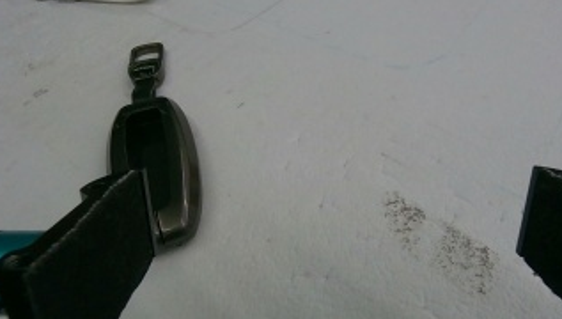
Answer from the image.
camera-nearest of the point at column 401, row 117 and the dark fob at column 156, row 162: the dark fob at column 156, row 162
